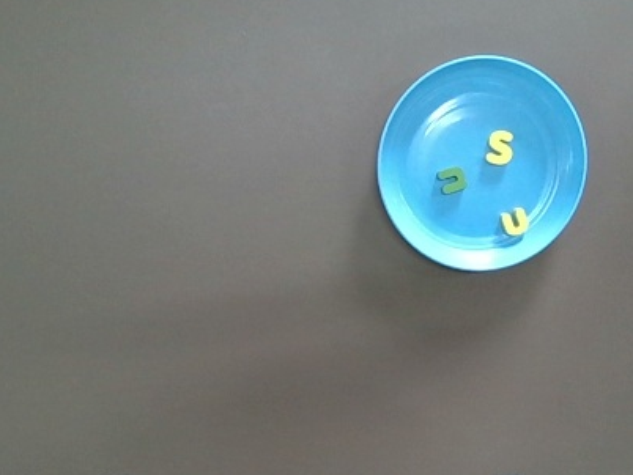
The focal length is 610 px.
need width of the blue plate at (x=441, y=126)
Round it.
20 cm

